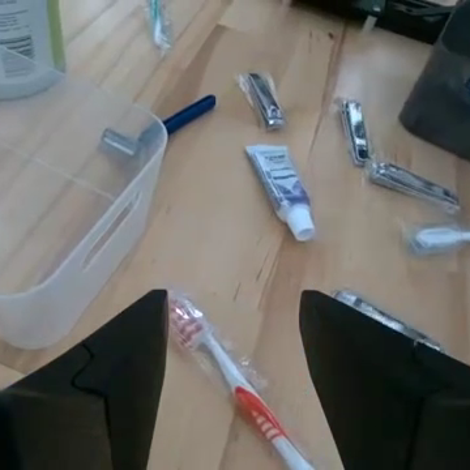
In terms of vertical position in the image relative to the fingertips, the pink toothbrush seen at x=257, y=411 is further down.
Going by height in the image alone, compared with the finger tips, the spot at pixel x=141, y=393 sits lower.
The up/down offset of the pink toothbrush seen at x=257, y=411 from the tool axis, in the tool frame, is 114 millimetres down.
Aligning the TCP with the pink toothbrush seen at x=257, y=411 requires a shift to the right.
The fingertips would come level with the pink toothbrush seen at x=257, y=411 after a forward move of 90 millimetres.
